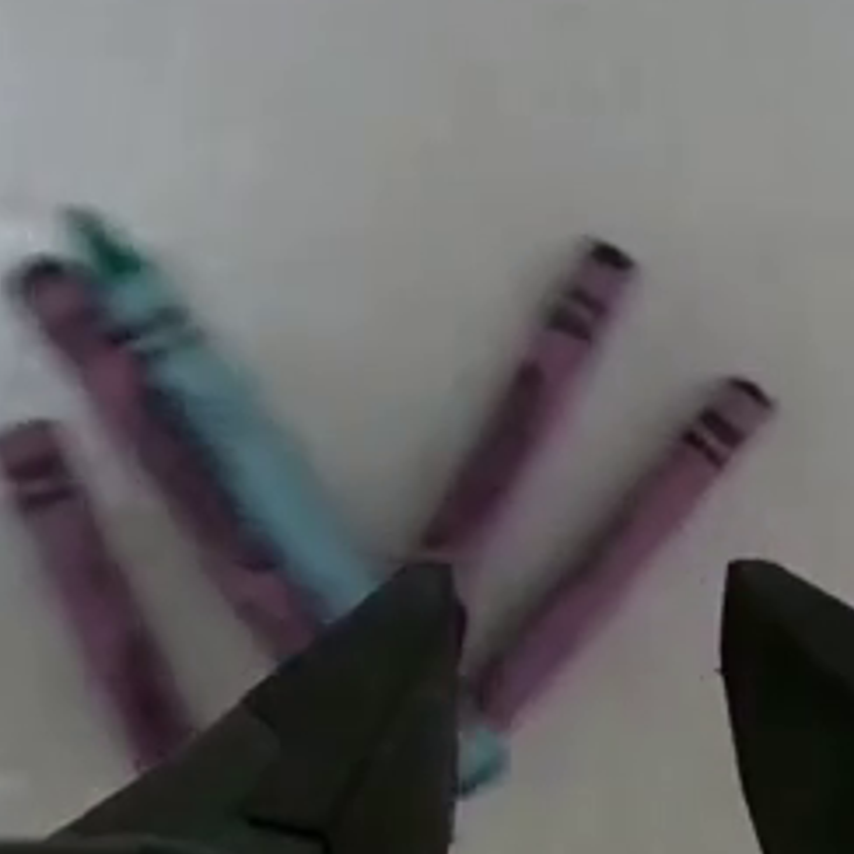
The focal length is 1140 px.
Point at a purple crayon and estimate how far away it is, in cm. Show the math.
Location: (551, 635)
Opposite edges: (480, 715), (758, 390)
Span in pixels = √((758 − 480)² + (715 − 390)²) = 428 px
Physical span ≈ 6.5 cm
Depth = focal length × physical span / span in pixels = 1140 × 6.5 / 428 = 17.3 cm
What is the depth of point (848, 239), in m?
0.18
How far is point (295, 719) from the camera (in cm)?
7.3
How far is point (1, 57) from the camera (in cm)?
15.1
